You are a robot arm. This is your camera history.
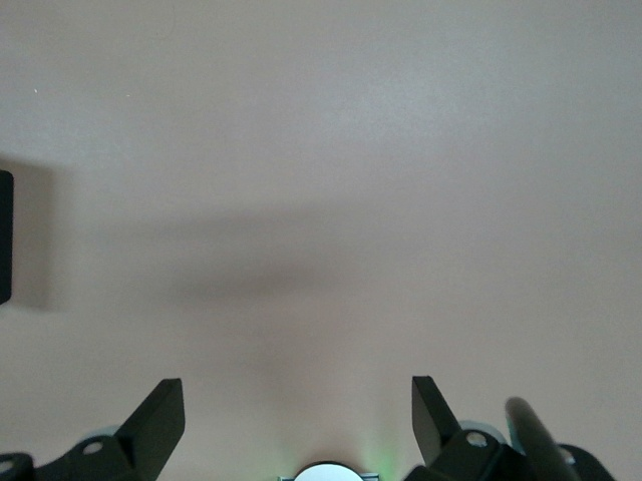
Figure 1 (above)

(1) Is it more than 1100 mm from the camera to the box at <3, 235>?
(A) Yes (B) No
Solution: B
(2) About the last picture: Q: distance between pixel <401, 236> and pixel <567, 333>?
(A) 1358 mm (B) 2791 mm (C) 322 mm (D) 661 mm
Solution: C
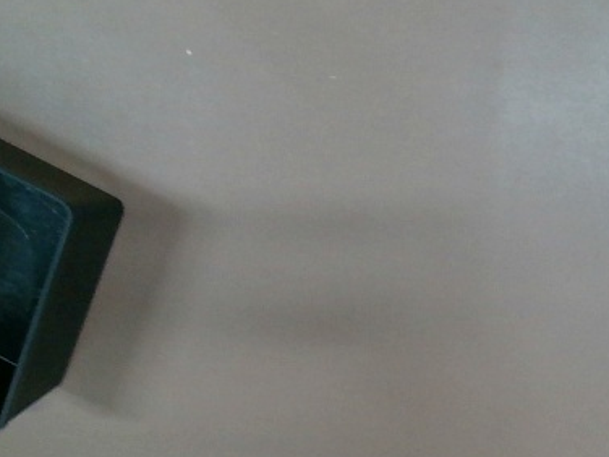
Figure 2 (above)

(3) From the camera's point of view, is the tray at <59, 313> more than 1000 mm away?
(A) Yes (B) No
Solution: B
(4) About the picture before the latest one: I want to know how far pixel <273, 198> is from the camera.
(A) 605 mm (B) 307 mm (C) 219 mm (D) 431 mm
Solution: A
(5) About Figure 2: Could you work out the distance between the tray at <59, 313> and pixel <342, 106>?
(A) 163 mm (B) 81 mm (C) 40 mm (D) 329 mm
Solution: D
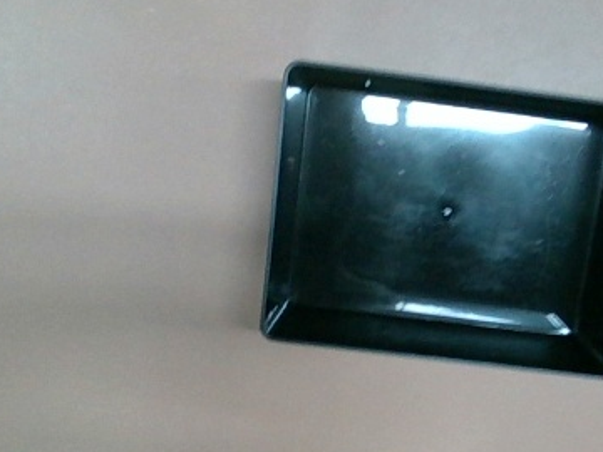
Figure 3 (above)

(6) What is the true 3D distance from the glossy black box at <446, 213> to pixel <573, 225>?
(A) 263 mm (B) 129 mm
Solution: B
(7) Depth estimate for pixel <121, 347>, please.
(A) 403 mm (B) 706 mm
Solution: B
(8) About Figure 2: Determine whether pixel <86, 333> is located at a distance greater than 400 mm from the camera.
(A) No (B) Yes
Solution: B
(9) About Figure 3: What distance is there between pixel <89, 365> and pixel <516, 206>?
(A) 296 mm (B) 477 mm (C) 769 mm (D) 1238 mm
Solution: B
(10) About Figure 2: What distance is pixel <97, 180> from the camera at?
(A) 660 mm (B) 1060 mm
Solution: A
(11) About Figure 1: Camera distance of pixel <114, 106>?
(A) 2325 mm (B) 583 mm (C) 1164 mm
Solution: B
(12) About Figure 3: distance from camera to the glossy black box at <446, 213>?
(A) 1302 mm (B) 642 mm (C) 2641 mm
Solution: B
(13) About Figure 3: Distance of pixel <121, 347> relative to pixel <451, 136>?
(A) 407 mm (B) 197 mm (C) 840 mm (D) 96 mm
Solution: A
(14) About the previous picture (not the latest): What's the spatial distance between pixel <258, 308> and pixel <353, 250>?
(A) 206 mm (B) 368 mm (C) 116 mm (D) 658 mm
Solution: C
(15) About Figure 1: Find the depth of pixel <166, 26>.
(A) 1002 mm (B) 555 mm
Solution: B
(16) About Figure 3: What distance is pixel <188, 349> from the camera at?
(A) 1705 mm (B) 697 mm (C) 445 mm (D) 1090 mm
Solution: B
